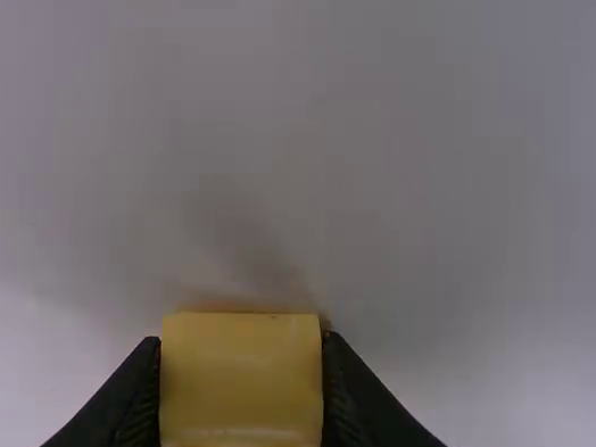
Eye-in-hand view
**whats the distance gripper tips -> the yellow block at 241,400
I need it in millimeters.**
~15 mm

